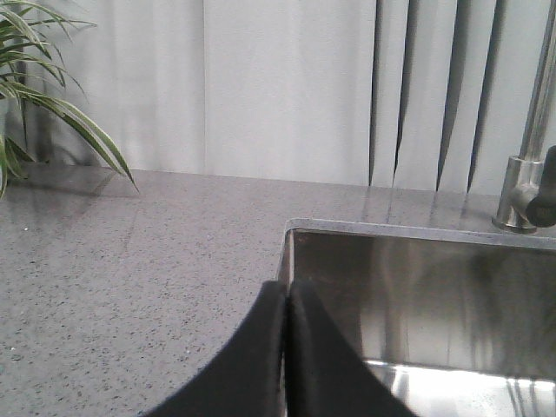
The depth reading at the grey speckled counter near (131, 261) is forty-two centimetres.
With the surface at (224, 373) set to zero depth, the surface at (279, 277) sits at thirty-four centimetres.
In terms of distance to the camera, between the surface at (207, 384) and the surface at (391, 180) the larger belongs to the surface at (391, 180).
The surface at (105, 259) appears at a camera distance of forty-three centimetres.
